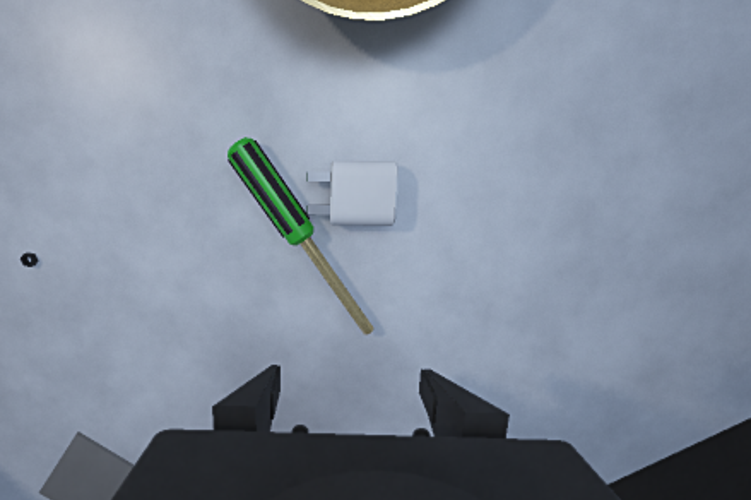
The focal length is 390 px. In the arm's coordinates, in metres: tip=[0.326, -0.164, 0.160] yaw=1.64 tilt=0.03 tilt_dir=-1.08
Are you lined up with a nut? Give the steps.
Nut: at (33, 259)
Spot straight below the gripper: (346, 292)
Error right in the picture ≈ -0.237 m
Error up in the picture ≈ 0.015 m
Picture right, in the arm's axes = (cos(yaw), sin(yaw)) = (cos(1.64), sin(1.64)) = (-0.069, 0.998)
Picture up, in the arm's axes = (-sin(yaw), cos(yaw)) = (-0.998, -0.069)
Move = error right * picture right + error up * picture up = -0.237 * (-0.069, 0.998) + 0.015 * (-0.998, -0.069) = (0.001, -0.238) m
New position = tip + move = (0.326, -0.164) + (0.001, -0.238) = (0.327, -0.402) m
Distance to move = sqrt(0.001^2 + (-0.238)^2) = 0.238 m
Lined up (within 0.02 m)? 0.238 >= 0.02, so no
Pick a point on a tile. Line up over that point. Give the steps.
Tile: at (86, 478)
Spot straight below the gripper: (346, 292)
Error right in the picture ≈ -0.226 m
Error up in the picture ≈ -0.186 m
Picture right, in the arm's axes = (cos(yaw), sin(yaw)) = (cos(1.64), sin(1.64)) = (-0.069, 0.998)
Picture up, in the arm's axes = (-sin(yaw), cos(yaw)) = (-0.998, -0.069)
Move = error right * picture right + error up * picture up = -0.226 * (-0.069, 0.998) + (-0.186) * (-0.998, -0.069) = (0.201, -0.213) m
New position = tip + move = (0.326, -0.164) + (0.201, -0.213) = (0.527, -0.377) m
Distance to move = sqrt(0.201^2 + (-0.213)^2) = 0.293 m
Lined up before the move (within 0.02 m)? 0.293 >= 0.02, so no
